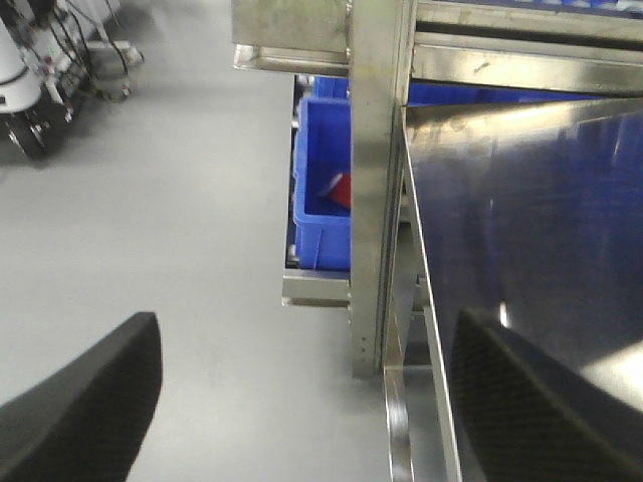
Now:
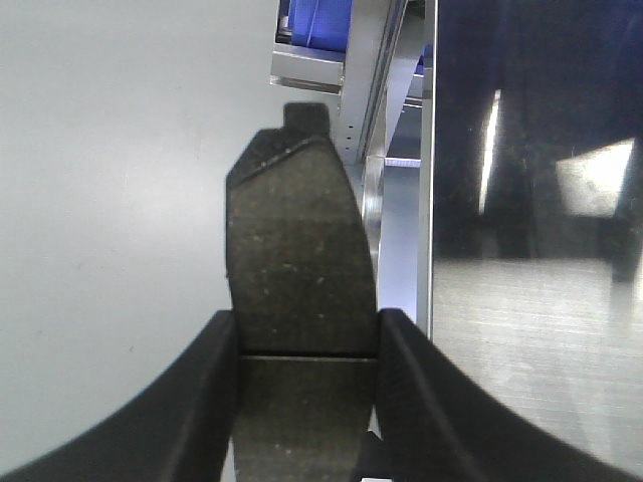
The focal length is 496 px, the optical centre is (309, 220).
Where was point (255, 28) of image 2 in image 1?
[265, 255]
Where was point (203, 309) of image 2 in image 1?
out of view
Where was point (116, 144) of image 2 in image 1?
hidden
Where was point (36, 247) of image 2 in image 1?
out of view
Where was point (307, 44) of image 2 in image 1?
[315, 266]
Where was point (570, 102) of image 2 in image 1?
[561, 309]
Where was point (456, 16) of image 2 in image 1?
[440, 242]
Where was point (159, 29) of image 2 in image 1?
[178, 264]
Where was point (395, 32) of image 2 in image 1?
[391, 252]
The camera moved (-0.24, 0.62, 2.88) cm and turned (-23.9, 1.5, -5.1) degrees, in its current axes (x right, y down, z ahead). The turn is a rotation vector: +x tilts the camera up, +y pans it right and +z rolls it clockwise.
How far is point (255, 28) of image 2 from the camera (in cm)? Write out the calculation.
Same point in image 1: (265, 255)
Lens distortion: small
Corrected for the turn = (265, 255) rotated by (23.9, -1.5, 5.1) degrees = (255, 36)
Shift in y = 36 - 28 = 8 px, too small to triangulate
Depth ≈ 128.0 cm
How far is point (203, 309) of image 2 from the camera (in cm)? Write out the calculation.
Same point in image 1: out of view, so can't triangulate
Depth ≈ 109.6 cm
